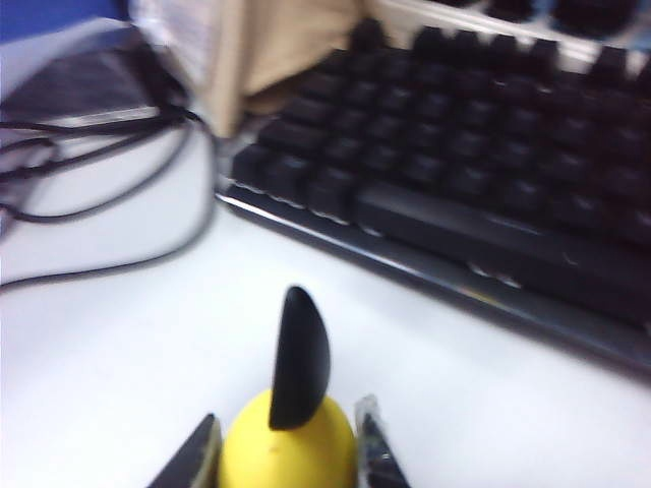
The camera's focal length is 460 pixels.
How far away from the viewer does pixel (616,151) sit? -> 16 cm
Which has the larger distance to the camera, pixel (173,149) or pixel (291,406)? -> Pixel (173,149)
How far does the camera sit from pixel (356,354)? -> 17 cm
